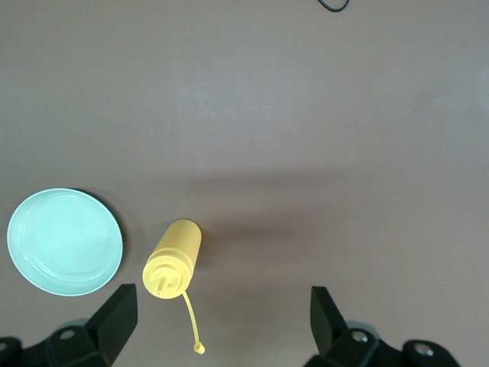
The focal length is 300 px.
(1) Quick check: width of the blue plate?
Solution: 195 millimeters
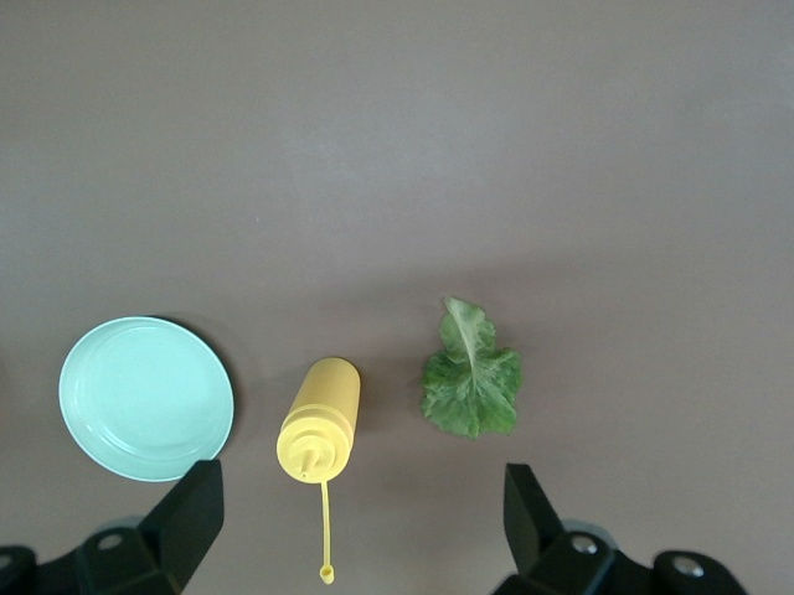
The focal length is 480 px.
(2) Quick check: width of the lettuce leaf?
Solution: 110 millimeters
